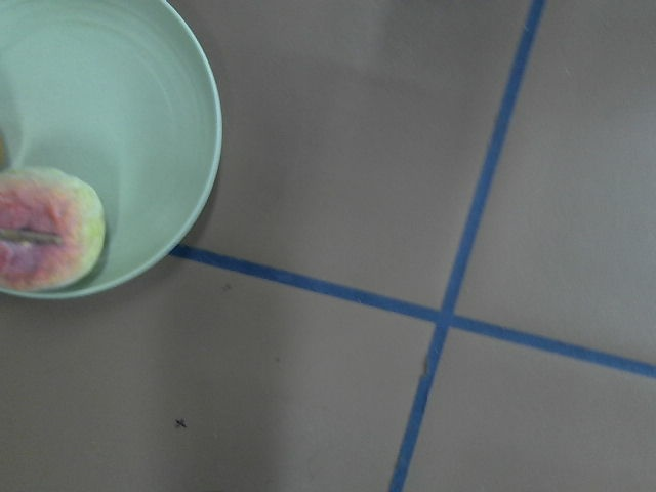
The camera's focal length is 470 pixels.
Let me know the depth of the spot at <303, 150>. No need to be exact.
roughly 34 centimetres
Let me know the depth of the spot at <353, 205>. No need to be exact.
roughly 34 centimetres
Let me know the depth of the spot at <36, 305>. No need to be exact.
roughly 34 centimetres
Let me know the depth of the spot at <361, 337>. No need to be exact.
roughly 35 centimetres
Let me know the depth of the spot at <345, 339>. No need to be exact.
roughly 35 centimetres
